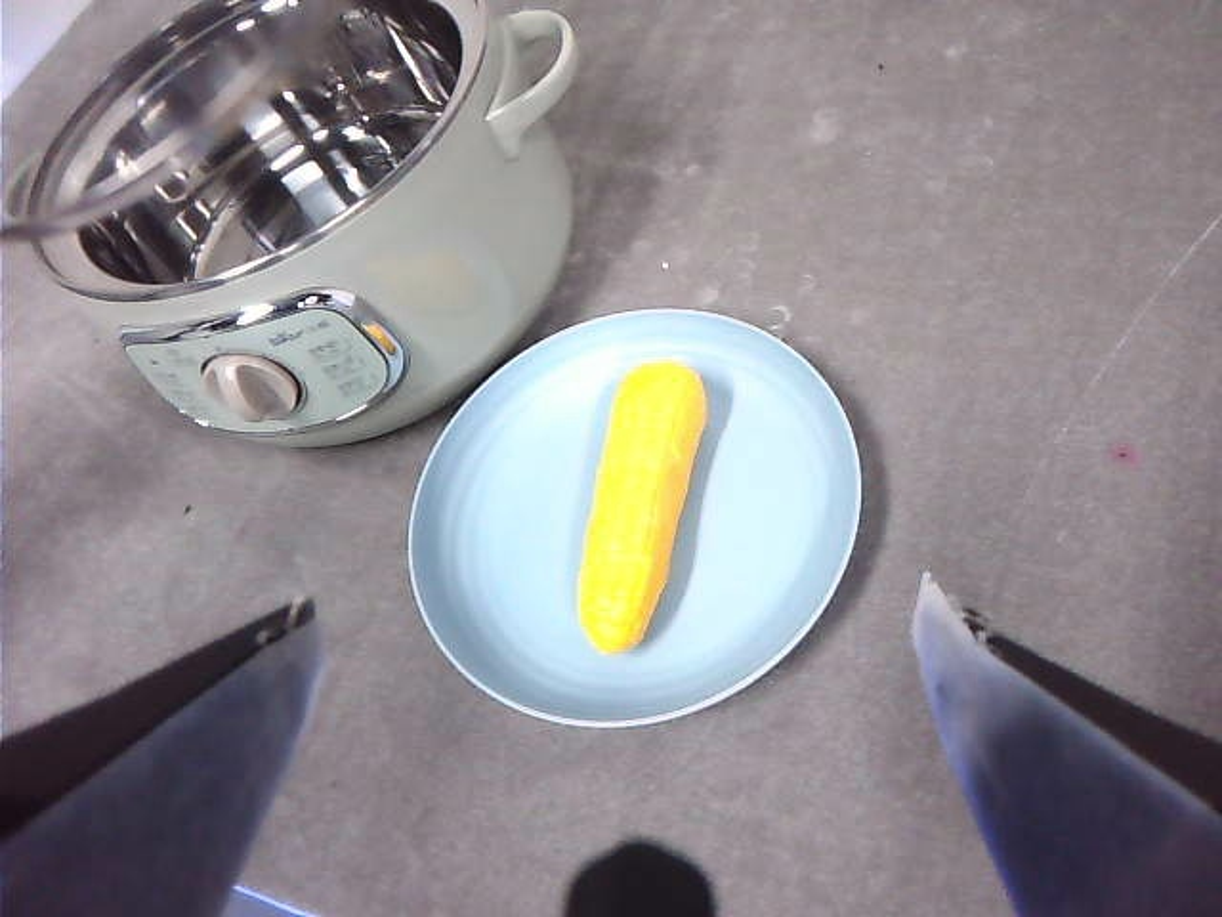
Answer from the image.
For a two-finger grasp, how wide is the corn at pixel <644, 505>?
Maybe 3.7 cm.
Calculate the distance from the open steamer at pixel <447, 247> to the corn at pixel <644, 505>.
14.1 cm
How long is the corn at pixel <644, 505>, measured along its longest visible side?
12.9 cm or so.
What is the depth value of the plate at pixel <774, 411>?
38.8 cm, roughly.
